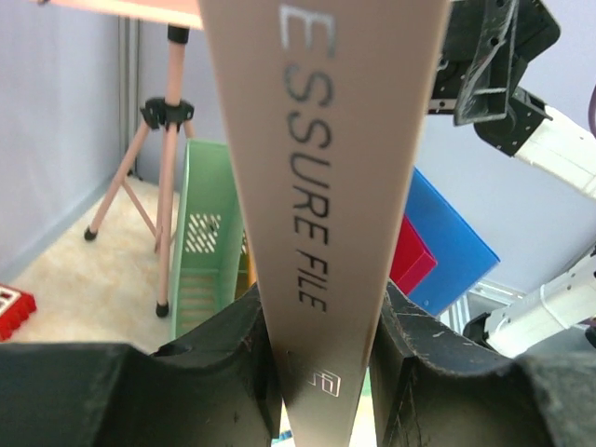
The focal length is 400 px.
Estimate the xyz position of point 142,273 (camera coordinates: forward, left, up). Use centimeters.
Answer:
(71.7, 26.8, -8.7)

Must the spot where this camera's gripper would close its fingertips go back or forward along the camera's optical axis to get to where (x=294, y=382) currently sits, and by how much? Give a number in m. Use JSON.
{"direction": "back", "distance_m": 0.040}

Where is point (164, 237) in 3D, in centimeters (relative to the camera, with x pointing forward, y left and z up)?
(61.5, 19.8, -2.0)

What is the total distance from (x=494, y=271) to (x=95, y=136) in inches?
36.14

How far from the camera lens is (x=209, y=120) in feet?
2.81

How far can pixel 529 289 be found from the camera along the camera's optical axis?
0.94 m

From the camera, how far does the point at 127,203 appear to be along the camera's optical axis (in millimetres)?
833

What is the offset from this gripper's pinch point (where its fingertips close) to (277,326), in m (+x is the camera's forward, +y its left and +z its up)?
(-0.058, 0.015, -0.004)

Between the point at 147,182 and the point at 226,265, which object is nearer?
the point at 226,265

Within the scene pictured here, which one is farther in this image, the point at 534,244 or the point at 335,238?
the point at 534,244

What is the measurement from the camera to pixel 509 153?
17.17 inches

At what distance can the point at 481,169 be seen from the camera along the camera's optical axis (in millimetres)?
790

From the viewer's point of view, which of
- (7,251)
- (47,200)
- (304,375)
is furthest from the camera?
(47,200)

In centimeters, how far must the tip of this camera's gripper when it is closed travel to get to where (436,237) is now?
44.0

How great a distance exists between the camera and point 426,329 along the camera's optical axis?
8.4 cm

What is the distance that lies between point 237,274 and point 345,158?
62.8 cm

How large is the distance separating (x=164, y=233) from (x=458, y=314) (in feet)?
2.01

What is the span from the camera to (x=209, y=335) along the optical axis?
8.3 cm

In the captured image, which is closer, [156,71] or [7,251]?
[7,251]

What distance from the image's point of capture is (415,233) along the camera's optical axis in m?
0.47

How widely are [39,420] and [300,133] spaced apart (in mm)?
39

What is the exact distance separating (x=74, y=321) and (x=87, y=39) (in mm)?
457

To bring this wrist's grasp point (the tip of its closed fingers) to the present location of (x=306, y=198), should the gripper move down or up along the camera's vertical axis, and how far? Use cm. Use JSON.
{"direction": "up", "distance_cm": 2.3}

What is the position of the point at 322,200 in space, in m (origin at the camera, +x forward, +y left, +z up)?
(0.059, -0.004, 0.003)

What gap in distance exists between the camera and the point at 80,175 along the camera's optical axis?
2.625 feet

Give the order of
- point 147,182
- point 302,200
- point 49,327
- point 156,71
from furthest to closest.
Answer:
point 147,182
point 156,71
point 49,327
point 302,200

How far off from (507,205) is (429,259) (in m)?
0.48
